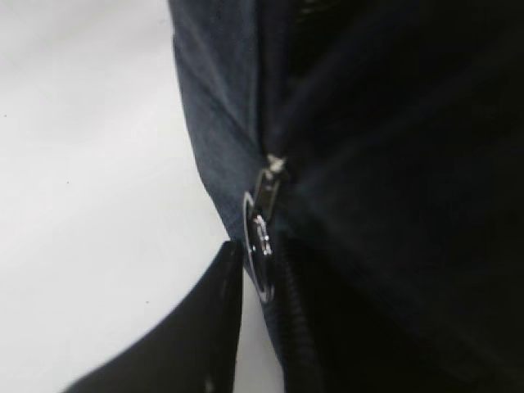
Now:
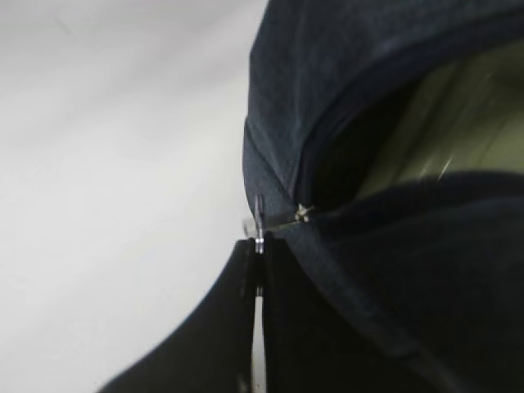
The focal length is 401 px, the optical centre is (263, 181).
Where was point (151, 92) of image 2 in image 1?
[76, 55]
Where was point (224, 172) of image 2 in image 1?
[173, 147]
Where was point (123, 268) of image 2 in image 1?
[37, 279]
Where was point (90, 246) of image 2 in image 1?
out of view
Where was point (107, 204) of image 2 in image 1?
[16, 196]
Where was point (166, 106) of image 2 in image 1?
[96, 71]
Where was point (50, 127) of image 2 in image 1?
out of view
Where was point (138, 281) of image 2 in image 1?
[58, 296]
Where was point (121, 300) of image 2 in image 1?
[34, 324]
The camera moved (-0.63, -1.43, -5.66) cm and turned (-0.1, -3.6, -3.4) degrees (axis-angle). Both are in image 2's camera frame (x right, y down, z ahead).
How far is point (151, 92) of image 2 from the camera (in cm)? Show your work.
Match in image 1: (76, 55)
Lens distortion: small
Corrected for the turn = (76, 55) rotated by (0.1, 3.6, 3.4) degrees = (113, 48)
Shift in y = 48 - 92 = -44 px
Pixels from centre = 48 - 181 = -133 px
Depth = (focal length * move down - pixels from centre * move ahead) / shift = (401 * (-1.43) - (-133) * (-5.66)) / (-44) = (-573.43 - 752.78) / (-44) = -1326.21 / (-44) = 30.1 cm
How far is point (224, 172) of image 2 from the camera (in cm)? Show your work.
Match in image 1: (173, 147)
Lens distortion: small
Corrected for the turn = (173, 147) rotated by (0.1, 3.6, 3.4) degrees = (201, 142)
Shift in y = 142 - 172 = -30 px
Pixels from centre = 142 - 181 = -39 px
Depth = (focal length * move down - pixels from centre * move ahead) / shift = (401 * (-1.43) - (-39) * (-5.66)) / (-30) = (-573.43 - 220.74) / (-30) = -794.17 / (-30) = 26.5 cm
